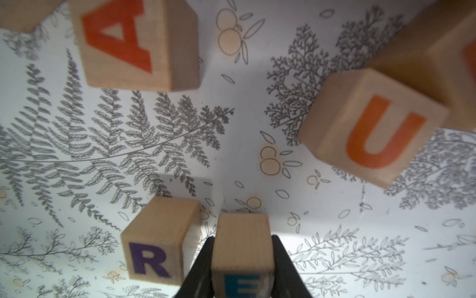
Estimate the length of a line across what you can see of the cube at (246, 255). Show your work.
Physical size ≈ 2.8 cm
Edges: (212, 255), (273, 255)
Apparent size = 273 - 212 = 61 px
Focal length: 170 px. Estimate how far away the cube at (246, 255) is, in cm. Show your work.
Depth = focal length · physical size / apparent size = 170 · 2.8 / 61 = 7.8 cm
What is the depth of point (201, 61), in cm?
7.7
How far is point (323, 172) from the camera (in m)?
0.091
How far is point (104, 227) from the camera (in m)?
0.116
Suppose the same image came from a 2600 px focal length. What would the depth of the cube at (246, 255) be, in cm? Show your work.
Depth = focal length · physical size / apparent size = 2600 · 2.8 / 61 = 119.3 cm
